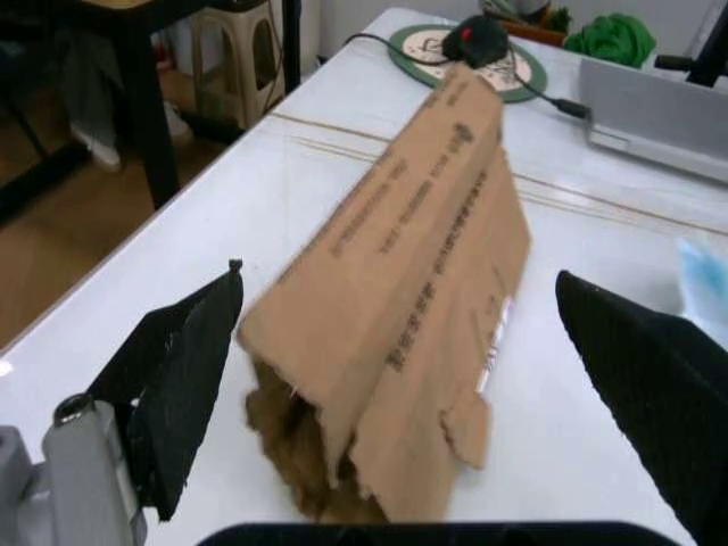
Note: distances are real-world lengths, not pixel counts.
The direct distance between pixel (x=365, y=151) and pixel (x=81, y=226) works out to 1.52 m.
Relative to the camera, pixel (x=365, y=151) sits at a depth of 0.34 m.
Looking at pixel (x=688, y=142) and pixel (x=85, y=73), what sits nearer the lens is pixel (x=688, y=142).
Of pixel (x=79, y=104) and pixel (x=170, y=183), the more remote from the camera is pixel (x=79, y=104).
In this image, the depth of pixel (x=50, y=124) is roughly 1.69 m.
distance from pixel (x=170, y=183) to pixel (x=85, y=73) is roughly 0.95 m
